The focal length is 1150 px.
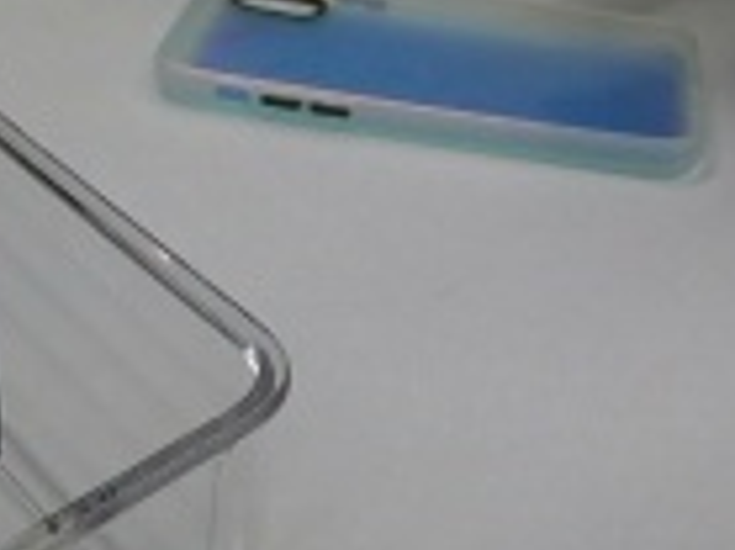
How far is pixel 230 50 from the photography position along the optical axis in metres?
0.328

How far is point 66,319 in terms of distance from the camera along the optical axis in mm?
176

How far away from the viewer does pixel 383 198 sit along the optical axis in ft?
0.922

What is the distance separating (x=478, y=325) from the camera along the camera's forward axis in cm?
24.7

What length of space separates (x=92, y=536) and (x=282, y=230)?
14.5 centimetres

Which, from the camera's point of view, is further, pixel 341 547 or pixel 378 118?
pixel 378 118

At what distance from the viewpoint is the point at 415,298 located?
0.253 m

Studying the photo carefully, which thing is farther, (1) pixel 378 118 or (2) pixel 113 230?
(1) pixel 378 118

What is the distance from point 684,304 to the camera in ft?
0.840

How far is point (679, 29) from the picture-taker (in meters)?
0.356

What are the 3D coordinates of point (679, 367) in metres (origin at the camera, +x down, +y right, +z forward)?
(0.020, 0.067, 0.241)

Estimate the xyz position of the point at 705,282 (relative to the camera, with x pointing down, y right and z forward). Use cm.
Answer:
(0.2, 7.9, 26.3)

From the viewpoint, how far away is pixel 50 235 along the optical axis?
0.169 m

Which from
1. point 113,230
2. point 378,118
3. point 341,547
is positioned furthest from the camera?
point 378,118

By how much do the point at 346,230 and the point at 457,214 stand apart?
2.8cm

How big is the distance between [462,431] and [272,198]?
0.084 m

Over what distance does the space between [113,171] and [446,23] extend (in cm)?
11.9

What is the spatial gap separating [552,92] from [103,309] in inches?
7.27

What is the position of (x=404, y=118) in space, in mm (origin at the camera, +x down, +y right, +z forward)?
(-42, 10, 306)

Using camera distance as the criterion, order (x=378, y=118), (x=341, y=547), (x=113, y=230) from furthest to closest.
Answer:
(x=378, y=118) > (x=341, y=547) > (x=113, y=230)

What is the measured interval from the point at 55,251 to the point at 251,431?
0.059 m

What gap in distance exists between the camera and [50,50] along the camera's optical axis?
325 mm
